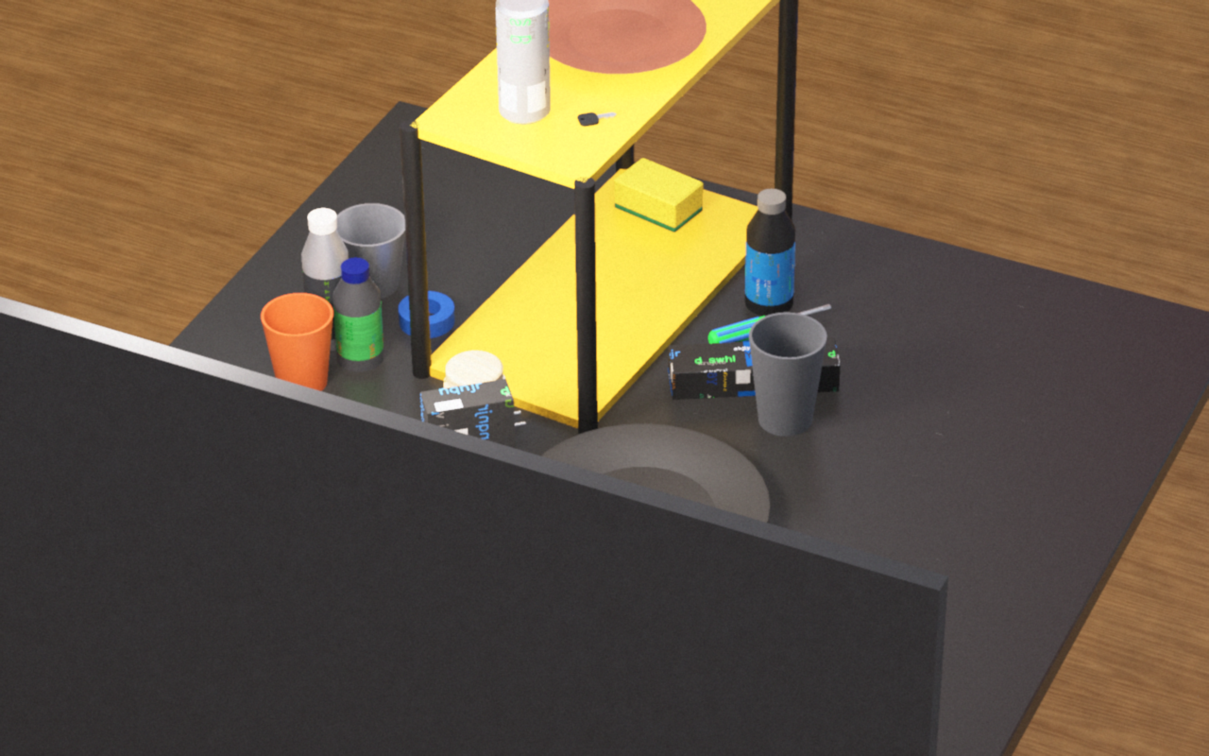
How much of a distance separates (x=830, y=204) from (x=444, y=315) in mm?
1635

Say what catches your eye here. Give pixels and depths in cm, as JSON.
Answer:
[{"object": "bottle", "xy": [770, 256], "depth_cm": 383.2}, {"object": "cup", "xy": [299, 338], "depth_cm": 371.3}]

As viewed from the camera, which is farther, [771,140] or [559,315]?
[771,140]

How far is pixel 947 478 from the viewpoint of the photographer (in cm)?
365.8

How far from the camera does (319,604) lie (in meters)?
3.262

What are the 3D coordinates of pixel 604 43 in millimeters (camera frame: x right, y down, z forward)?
(-1, -351, 3725)

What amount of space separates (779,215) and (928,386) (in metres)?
0.245

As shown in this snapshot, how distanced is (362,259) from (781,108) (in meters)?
0.508

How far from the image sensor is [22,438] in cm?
331.4

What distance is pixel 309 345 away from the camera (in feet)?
12.216

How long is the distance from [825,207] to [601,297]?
154.4 centimetres

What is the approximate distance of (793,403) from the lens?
3683 mm

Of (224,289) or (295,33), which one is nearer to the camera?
(224,289)

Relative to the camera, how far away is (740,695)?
3086mm

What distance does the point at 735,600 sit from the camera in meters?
3.022

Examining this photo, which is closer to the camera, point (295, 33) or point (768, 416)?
point (768, 416)

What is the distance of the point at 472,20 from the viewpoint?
5822mm

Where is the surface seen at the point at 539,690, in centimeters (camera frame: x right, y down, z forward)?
(-5.8, 28.2, 319.6)
